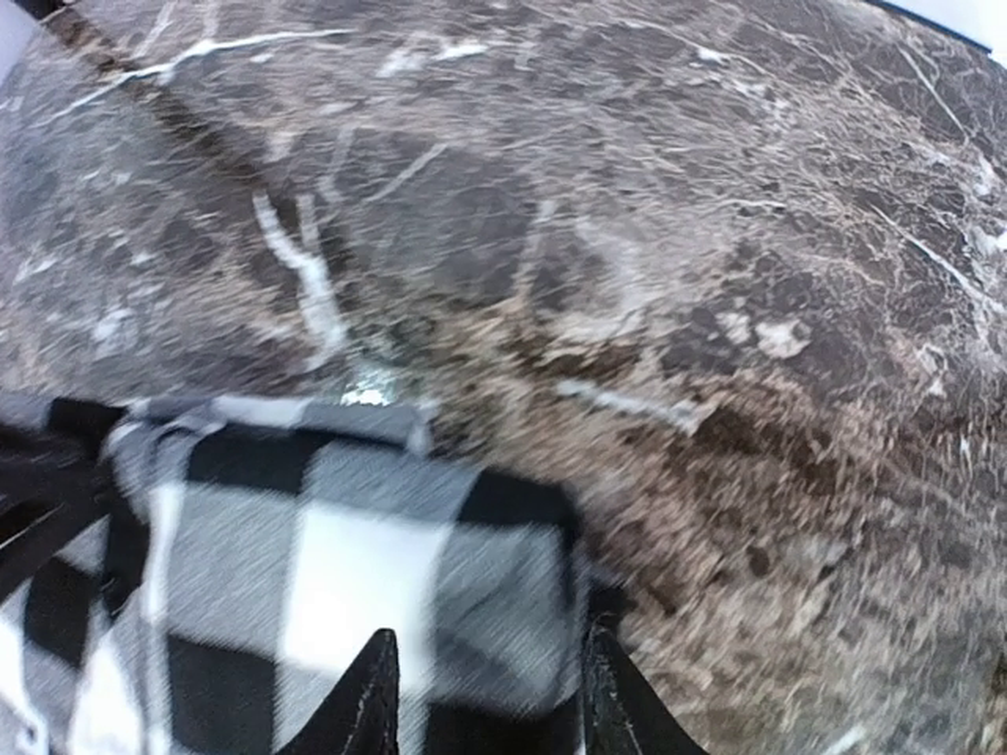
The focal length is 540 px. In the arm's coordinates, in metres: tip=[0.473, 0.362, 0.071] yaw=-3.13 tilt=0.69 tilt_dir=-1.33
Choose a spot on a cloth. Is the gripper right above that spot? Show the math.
Cloth: pixel (271, 530)
Going straight down, the gripper lands at: (506, 631)
Offset right in the image: about -0.057 m
Offset up in the image: about 0.022 m
Image right, in the arm's axes = (cos(yaw), sin(yaw)) = (cos(-3.13), sin(-3.13)) = (-1.000, -0.012)
Image up, in the arm's axes = (-sin(yaw), cos(yaw)) = (0.012, -1.000)
Move = offset right * image right + offset up * image up = -0.057 * (-1.000, -0.012) + 0.022 * (0.012, -1.000) = (0.057, -0.021) m
Target = tip + move = (0.473, 0.362) + (0.057, -0.021) = (0.530, 0.341) m
Length of the move = sqrt(0.057^2 + (-0.021)^2) = 0.061 m
Lined up (within 0.02 m)? 0.061 >= 0.02, so no
